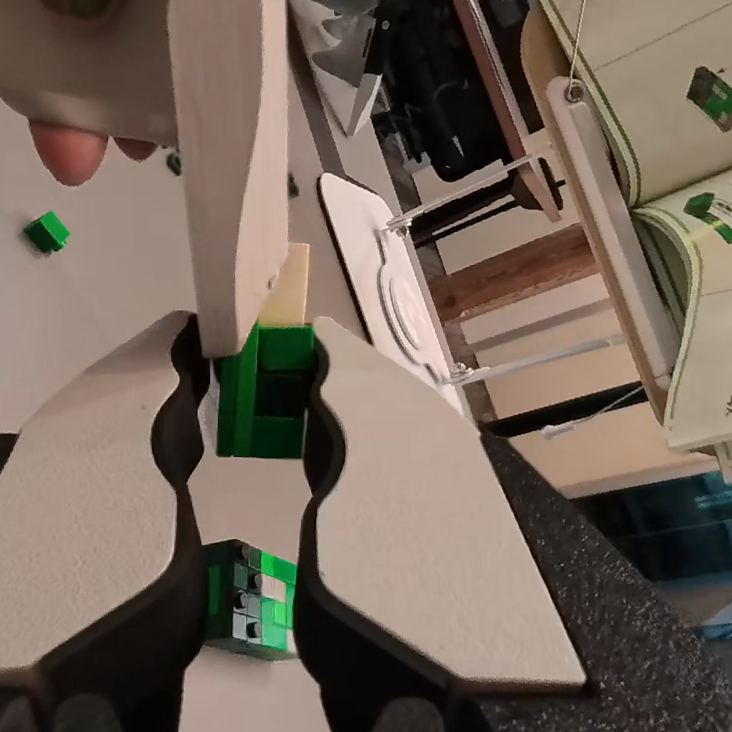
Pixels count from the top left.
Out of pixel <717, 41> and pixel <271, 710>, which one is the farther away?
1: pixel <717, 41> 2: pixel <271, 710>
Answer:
1
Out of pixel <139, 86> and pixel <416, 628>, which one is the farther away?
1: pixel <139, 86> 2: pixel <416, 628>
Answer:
1
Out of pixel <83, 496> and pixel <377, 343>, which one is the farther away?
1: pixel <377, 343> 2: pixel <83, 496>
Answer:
1
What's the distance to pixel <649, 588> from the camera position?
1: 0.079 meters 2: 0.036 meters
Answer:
1
